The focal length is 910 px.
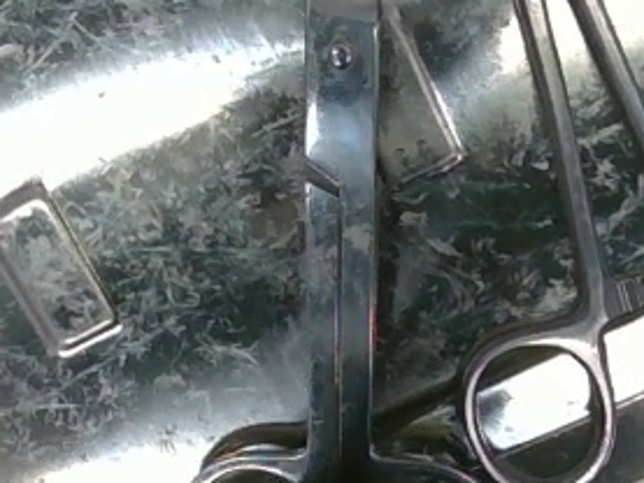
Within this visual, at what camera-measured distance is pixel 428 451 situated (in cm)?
14.6

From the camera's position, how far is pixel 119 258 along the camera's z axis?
147mm

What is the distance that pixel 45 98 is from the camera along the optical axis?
5.68 inches

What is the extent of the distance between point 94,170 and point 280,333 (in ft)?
0.125

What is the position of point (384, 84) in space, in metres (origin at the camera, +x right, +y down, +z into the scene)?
(0.010, -0.023, 0.138)

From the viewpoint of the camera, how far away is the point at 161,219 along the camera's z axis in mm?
145

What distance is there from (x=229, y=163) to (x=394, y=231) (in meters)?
0.027

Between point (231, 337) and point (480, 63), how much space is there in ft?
0.188

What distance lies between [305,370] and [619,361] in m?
0.050

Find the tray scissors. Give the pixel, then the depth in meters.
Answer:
(342,140), 0.135 meters

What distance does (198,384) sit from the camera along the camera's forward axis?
14.9cm

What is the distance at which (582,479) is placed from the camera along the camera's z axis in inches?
5.60

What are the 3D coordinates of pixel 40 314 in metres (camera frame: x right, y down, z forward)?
(-0.045, 0.012, 0.150)

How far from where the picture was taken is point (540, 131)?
136mm

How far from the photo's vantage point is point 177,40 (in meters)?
0.140
